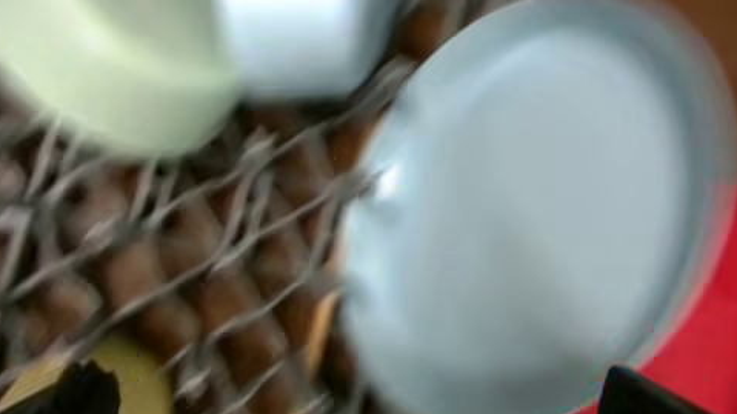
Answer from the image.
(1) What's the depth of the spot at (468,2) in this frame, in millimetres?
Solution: About 337 millimetres
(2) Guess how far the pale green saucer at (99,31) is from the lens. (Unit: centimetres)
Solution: About 17.5 centimetres
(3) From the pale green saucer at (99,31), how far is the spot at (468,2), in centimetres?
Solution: About 24.1 centimetres
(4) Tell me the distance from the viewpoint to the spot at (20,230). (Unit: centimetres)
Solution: About 25.4 centimetres
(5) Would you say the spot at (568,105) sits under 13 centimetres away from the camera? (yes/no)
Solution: No
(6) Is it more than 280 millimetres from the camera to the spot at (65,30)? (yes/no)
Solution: No
